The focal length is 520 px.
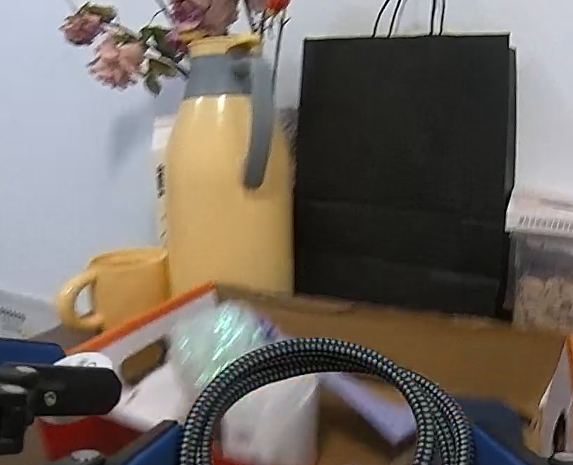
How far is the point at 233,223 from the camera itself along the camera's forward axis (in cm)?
52.7

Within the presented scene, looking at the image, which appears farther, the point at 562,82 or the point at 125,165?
the point at 125,165

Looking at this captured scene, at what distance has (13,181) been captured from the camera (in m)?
1.138

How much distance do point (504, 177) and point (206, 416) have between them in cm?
46.5

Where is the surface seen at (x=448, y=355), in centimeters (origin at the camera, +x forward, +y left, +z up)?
(41.0, -13.4, -10.0)

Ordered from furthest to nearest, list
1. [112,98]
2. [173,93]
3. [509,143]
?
[112,98]
[173,93]
[509,143]

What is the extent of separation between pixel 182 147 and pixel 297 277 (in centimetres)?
22.9

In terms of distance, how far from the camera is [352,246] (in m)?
0.620

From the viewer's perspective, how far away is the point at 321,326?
1.504 ft

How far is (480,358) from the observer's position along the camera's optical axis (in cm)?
39.7

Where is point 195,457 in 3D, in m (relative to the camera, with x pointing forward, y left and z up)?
(0.119, 0.023, -0.055)

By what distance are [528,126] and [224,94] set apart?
1.212 feet

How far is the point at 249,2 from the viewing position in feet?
1.838

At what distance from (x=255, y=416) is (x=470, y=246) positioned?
0.359m

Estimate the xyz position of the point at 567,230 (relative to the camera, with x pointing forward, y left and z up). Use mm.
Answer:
(451, -267, 8)

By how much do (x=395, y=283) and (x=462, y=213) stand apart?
114 mm

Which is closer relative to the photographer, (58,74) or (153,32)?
(153,32)

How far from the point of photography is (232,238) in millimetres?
530

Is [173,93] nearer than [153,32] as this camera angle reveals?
No

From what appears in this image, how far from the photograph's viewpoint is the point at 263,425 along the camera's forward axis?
26.8 cm

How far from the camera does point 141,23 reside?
86.8 centimetres

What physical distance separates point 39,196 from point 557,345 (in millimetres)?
1073

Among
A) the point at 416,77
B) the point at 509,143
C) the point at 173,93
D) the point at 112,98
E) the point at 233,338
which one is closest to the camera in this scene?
the point at 233,338
